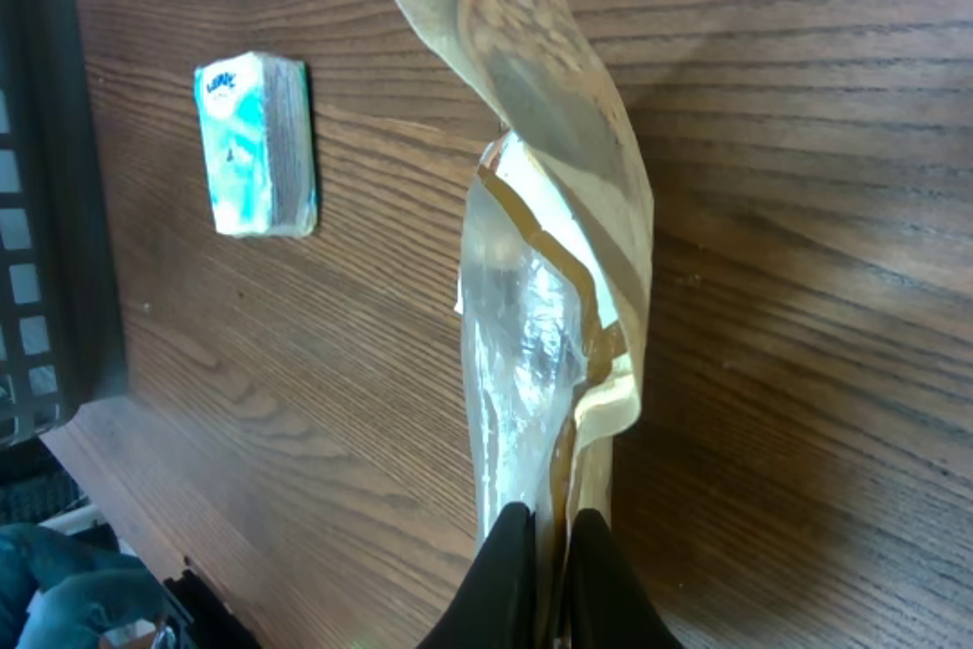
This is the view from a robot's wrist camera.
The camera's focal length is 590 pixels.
At full length, the teal packet measures close to 3 inches.
The camera's distance to the teal packet comes out to 9 inches.
